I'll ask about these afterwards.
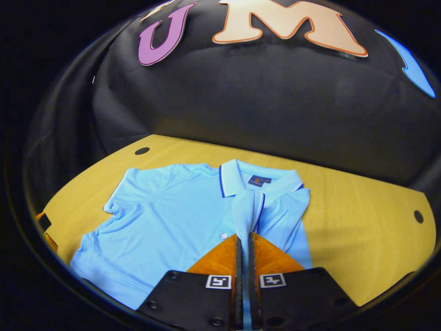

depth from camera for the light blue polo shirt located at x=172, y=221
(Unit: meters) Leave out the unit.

0.205

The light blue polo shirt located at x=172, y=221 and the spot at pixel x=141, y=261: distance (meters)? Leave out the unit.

0.092

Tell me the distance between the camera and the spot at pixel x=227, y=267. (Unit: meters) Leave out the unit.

0.076

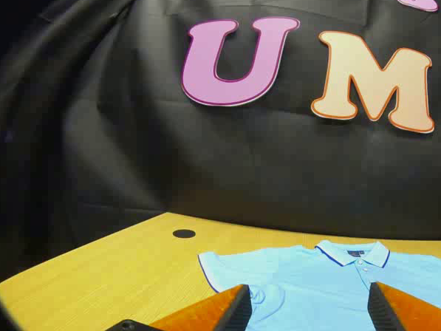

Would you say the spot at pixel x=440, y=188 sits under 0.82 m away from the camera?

yes

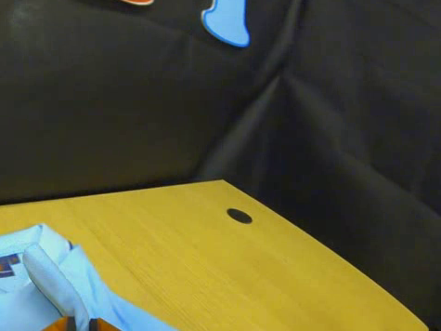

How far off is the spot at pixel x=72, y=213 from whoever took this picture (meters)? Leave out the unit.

0.351

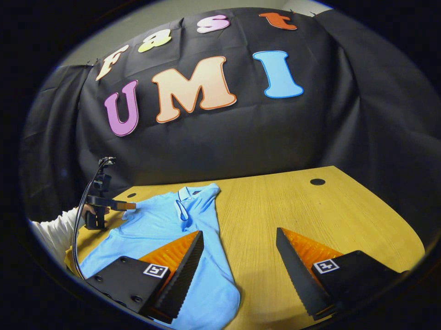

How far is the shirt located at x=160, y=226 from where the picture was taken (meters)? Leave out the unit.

0.362

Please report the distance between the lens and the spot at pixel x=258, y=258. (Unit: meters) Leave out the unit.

0.206

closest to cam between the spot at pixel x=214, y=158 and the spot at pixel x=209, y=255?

spot at pixel x=209, y=255

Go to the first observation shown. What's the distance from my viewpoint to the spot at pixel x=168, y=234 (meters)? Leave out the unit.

0.183

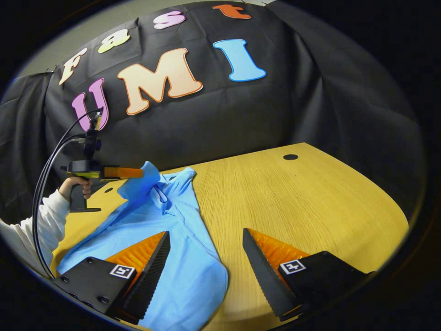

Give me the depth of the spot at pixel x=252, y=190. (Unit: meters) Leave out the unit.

0.356

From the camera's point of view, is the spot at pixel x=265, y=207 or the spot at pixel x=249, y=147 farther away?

spot at pixel x=249, y=147

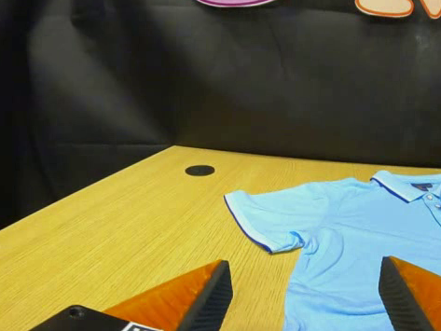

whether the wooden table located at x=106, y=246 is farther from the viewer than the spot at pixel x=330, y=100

no

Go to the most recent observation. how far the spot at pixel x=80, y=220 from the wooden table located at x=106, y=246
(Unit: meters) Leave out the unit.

0.079

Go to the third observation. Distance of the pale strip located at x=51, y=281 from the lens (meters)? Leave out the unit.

0.127

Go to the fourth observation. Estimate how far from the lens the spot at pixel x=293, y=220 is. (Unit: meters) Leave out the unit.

0.283

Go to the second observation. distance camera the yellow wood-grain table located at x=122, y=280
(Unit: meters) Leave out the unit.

0.318

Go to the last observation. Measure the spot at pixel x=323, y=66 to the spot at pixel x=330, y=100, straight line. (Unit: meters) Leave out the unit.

0.074

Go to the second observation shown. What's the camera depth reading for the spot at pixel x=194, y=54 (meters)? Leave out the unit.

0.626

